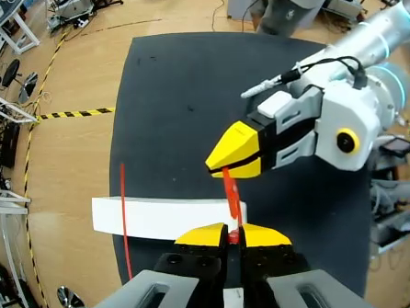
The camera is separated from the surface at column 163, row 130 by 44.4 cm.
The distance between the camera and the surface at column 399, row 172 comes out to 90.7 cm.
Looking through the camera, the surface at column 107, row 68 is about 135.2 cm away.
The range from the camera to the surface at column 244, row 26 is 138.6 cm.
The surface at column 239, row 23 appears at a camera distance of 139.4 cm.
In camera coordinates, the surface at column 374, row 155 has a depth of 85.1 cm.
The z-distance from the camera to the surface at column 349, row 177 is 41.0 cm.
